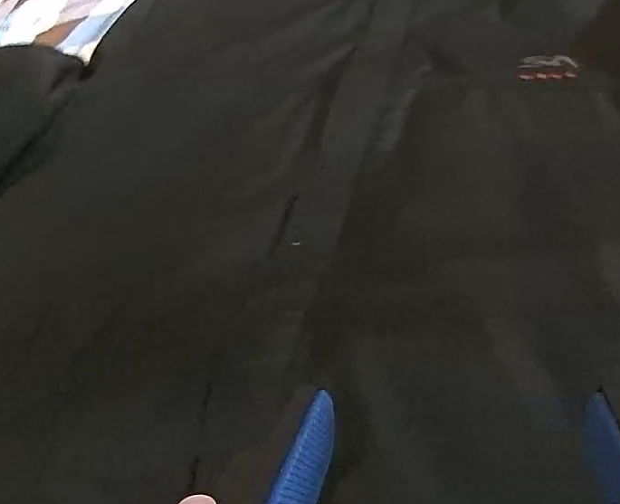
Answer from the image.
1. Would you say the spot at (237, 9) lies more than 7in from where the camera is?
Yes.
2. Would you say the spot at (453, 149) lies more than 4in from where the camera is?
Yes.
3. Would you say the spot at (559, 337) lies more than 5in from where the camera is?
Yes.
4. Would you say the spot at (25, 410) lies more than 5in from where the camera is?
Yes.
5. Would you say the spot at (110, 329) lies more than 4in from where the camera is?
Yes.
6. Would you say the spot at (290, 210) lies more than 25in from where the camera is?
No.
